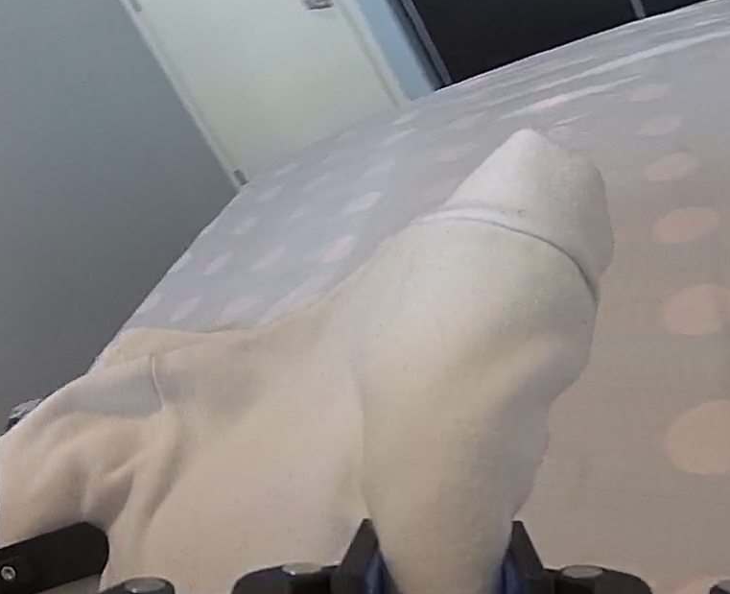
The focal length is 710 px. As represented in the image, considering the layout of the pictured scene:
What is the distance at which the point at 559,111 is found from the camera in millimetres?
1160

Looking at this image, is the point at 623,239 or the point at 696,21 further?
the point at 696,21

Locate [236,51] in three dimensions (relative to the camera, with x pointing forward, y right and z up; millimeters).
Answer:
(2724, -525, 979)

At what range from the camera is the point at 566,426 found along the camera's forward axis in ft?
1.75

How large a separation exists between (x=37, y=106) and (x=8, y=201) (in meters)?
0.39

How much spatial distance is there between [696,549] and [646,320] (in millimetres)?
263

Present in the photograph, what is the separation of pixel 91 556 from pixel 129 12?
290.5 cm

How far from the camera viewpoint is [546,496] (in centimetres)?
48.5

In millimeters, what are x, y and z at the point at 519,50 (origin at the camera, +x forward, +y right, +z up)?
(2488, 544, 913)

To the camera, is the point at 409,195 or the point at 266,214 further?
the point at 266,214

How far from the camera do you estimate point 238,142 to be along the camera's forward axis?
2.97m

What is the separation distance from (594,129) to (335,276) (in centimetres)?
44.6

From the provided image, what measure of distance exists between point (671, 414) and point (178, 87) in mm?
2771

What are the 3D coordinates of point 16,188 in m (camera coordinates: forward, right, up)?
(2.095, -1.118, 0.363)

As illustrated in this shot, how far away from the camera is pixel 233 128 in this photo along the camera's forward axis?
2.93 m

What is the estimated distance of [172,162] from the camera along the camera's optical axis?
9.050ft

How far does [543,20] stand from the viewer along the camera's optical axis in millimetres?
2393

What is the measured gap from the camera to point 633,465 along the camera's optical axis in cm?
46.6

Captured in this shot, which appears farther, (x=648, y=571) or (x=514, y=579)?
(x=648, y=571)

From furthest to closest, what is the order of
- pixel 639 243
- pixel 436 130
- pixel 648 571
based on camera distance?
pixel 436 130 → pixel 639 243 → pixel 648 571

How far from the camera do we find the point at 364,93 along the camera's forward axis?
2.69 metres

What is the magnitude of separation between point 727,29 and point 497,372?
130.7cm

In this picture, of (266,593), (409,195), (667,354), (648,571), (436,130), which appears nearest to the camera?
(266,593)
